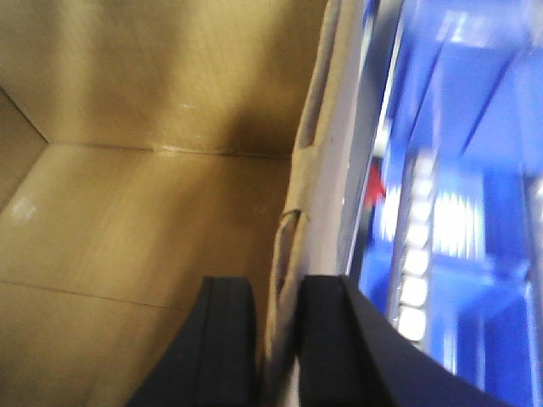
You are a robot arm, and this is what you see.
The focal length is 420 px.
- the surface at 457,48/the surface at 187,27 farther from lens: The surface at 457,48
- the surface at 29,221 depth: 36.6 cm
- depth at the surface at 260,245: 33.0 cm
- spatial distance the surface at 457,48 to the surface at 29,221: 41.5 cm
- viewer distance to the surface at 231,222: 34.4 cm
